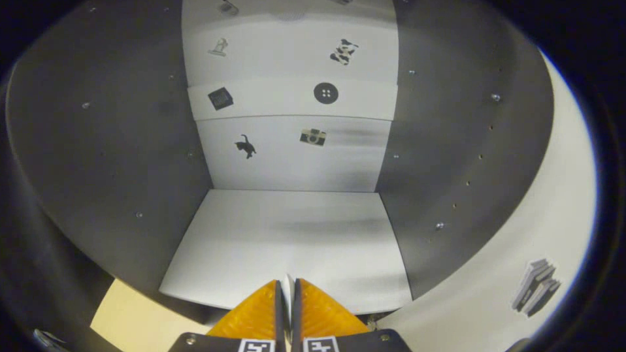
Along the viewing direction, how far away is the dark square at (220, 97)?
A) 33.8 centimeters B) 21.1 centimeters
Answer: A
For this image, determine the depth of the black round button at (325, 93).
A) 155.6 centimeters B) 34.8 centimeters C) 16.4 centimeters D) 73.5 centimeters
Answer: B
Depth-wise, which is further back, the spot at pixel (425, 311) or the white box-shaped cabinet at (283, 243)?
A) the white box-shaped cabinet at (283, 243) B) the spot at pixel (425, 311)
Answer: A
